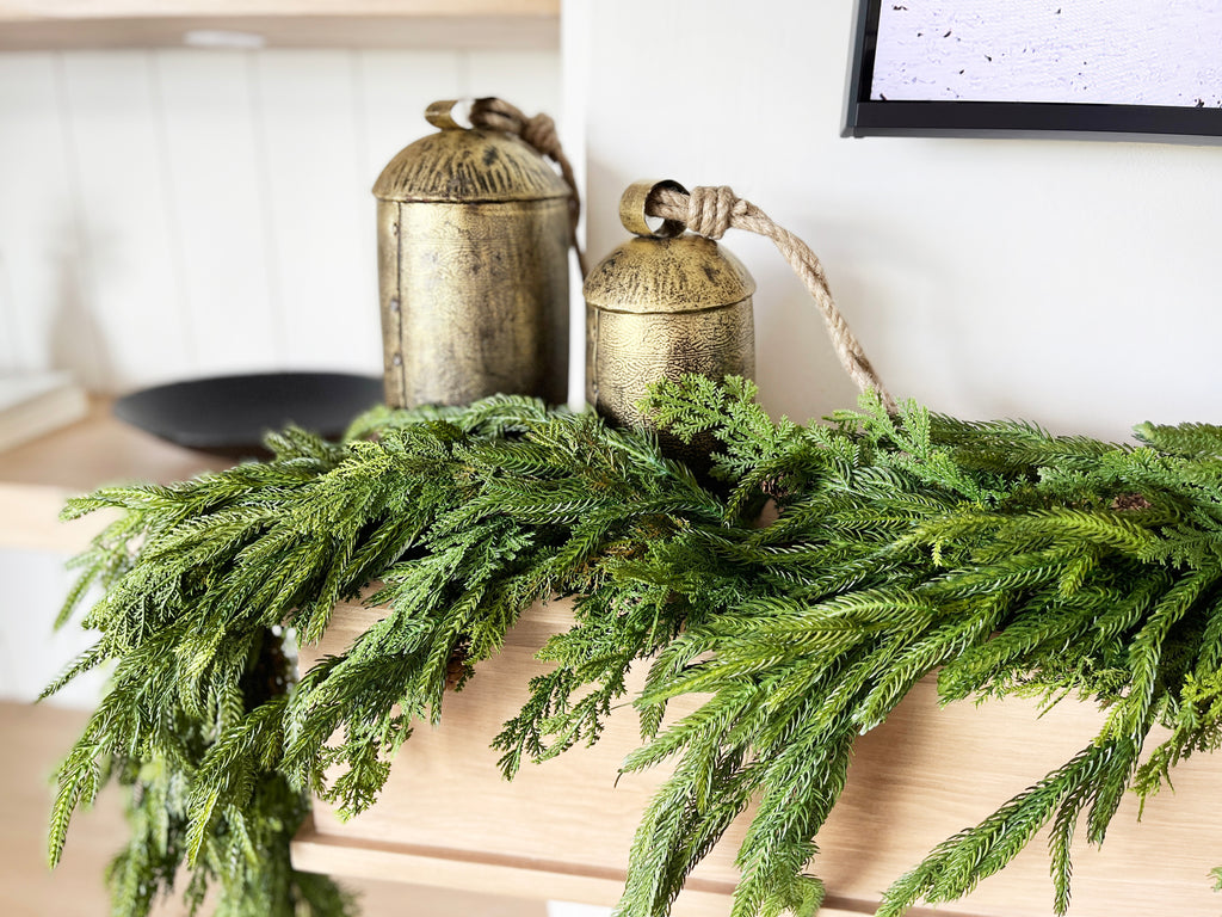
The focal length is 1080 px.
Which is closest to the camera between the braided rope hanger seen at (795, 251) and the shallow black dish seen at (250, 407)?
braided rope hanger
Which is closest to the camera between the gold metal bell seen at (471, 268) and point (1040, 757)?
point (1040, 757)
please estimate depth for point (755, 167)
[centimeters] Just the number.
67.5
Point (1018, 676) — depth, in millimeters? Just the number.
531
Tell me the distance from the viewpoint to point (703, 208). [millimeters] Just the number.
618
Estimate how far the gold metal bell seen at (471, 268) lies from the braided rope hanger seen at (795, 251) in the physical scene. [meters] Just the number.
0.198
